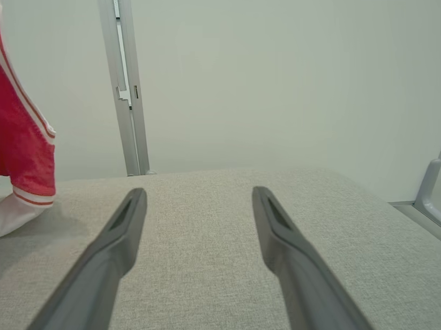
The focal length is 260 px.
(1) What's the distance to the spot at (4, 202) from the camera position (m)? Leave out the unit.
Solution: 0.313
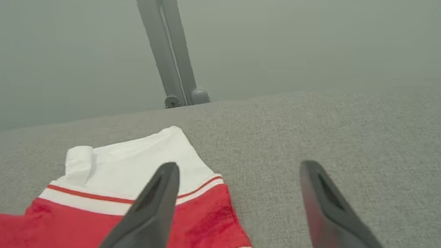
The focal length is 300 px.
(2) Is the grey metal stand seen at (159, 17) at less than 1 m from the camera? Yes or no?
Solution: Yes.
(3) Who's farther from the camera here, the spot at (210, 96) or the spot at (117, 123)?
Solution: spot at (210, 96)
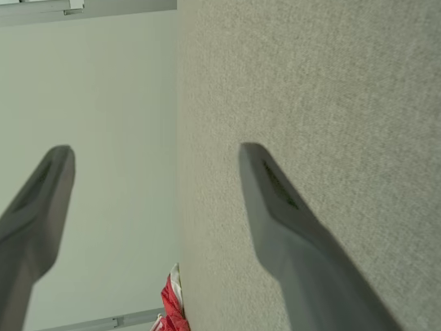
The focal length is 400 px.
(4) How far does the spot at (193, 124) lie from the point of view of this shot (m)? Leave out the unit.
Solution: 0.398
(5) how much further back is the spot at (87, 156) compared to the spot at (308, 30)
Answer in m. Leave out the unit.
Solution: 0.636
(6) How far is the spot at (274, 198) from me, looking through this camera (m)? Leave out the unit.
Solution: 0.096
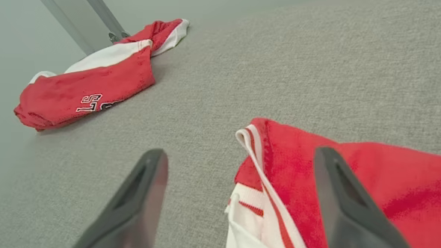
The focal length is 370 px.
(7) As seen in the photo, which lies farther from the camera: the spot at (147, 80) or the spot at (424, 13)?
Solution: spot at (147, 80)
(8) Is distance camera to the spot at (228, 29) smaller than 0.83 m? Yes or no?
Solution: Yes.
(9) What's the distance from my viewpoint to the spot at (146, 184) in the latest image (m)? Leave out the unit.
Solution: 0.093
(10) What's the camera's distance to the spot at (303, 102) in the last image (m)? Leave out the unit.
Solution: 0.273
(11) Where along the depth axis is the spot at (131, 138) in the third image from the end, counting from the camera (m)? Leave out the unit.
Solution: 0.333
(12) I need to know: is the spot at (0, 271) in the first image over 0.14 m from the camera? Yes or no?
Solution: Yes.
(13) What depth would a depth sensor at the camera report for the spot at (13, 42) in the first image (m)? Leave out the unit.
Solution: 0.565
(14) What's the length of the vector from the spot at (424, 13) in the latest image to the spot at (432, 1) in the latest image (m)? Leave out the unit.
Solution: 0.018
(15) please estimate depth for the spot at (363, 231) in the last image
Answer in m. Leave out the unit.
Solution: 0.077
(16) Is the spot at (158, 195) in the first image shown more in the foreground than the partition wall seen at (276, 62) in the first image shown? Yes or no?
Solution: Yes.
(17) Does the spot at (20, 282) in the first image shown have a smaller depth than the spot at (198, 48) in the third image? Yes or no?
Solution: Yes.
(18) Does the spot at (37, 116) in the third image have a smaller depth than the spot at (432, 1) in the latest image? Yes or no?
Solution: No.
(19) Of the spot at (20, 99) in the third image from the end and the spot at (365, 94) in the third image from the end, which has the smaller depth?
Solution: spot at (365, 94) in the third image from the end
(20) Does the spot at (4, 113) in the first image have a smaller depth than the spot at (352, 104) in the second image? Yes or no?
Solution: Yes.
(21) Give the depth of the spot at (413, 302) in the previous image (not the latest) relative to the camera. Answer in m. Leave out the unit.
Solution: 0.174
